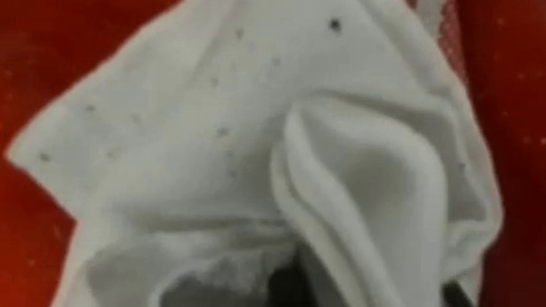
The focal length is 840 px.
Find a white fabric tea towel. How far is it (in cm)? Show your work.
Pixel: (269, 131)
Edge pixels: (26, 170), (492, 166)
Size in pixels = sqrt((492 - 26)^2 + (170 - 166)^2) = 466 px
Real size ≈ 8.9 cm
Depth = focal length * real size / size in pixels = 840 * 8.9 / 466 = 16.0 cm
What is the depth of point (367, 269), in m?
0.13
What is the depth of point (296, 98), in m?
0.14
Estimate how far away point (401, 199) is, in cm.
13.7
